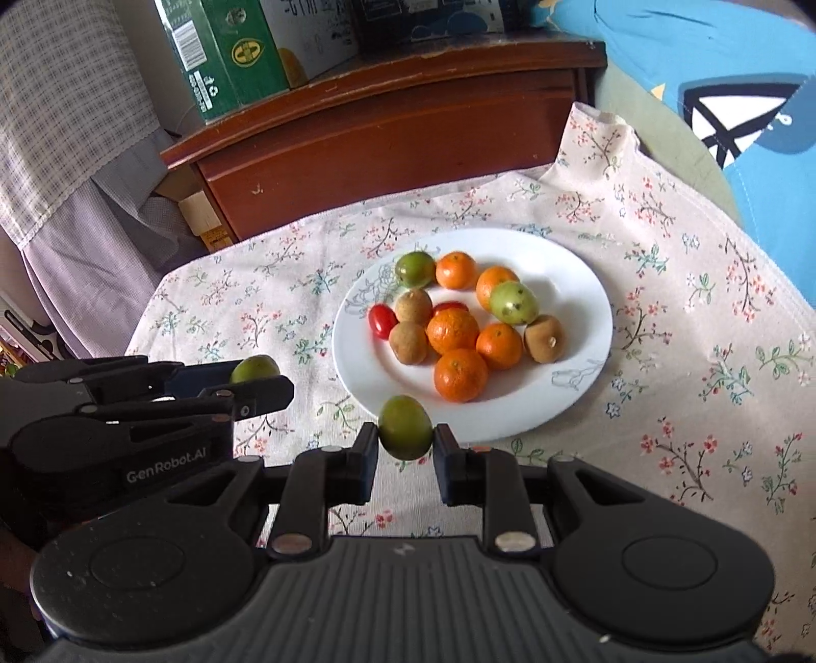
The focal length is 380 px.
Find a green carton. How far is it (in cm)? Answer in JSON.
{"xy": [222, 42], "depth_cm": 25.2}
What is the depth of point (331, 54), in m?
0.386
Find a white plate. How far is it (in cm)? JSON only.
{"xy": [523, 397], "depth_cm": 22.0}
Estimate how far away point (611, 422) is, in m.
0.201
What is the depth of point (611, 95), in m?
0.276
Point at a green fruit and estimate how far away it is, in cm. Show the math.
Location: (406, 429)
Edges: (405, 395), (405, 460)
Apparent size = 460 - 395 = 65 px
Real size ≈ 2.6 cm
Distance = focal length × real size / apparent size = 380 × 2.6 / 65 = 15.2 cm
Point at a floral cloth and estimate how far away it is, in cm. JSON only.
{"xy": [698, 408], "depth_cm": 18.6}
